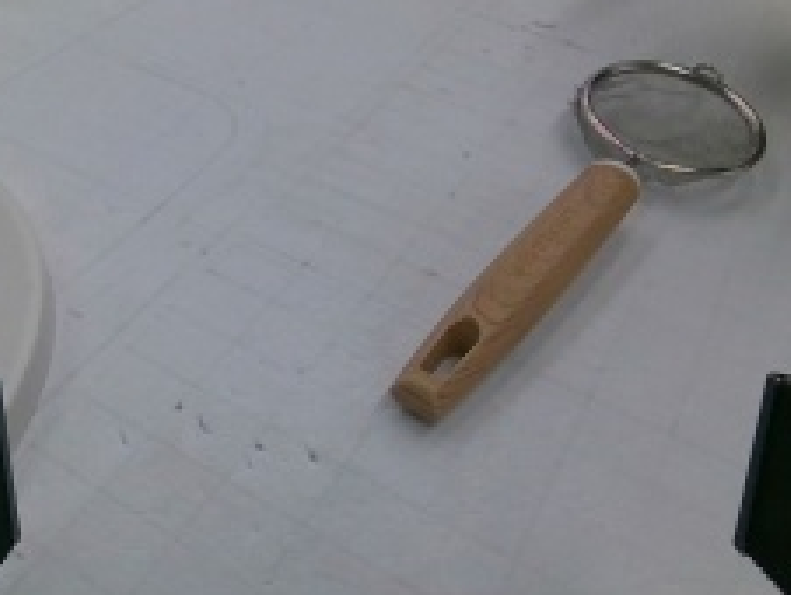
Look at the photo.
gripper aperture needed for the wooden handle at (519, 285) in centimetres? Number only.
2.1
